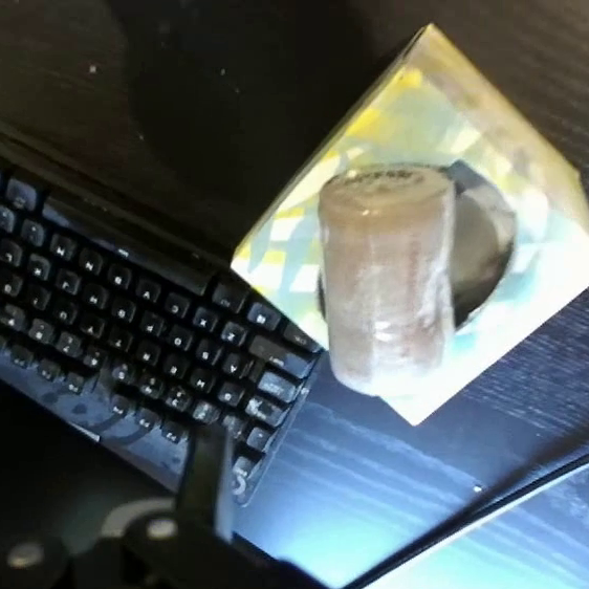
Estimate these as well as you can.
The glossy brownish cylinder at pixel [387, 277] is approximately 0.05 metres in width.
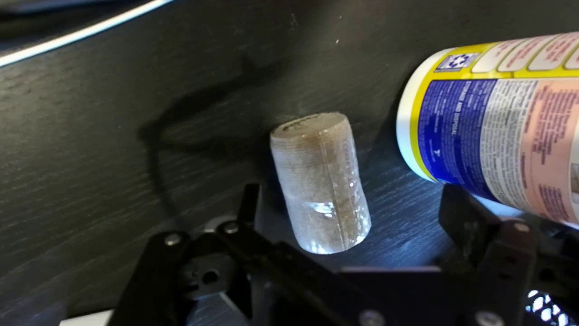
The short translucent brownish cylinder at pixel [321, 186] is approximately 0.05 metres in width.
